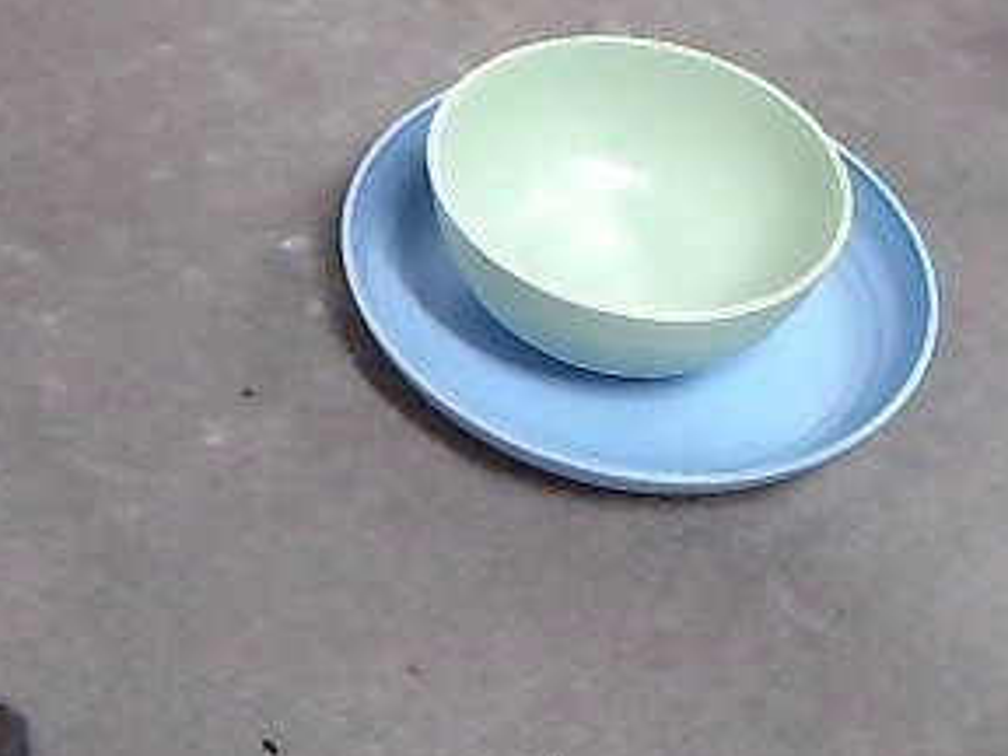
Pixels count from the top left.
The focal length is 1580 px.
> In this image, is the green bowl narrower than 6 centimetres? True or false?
False
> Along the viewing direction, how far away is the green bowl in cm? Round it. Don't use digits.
Fifty-six centimetres
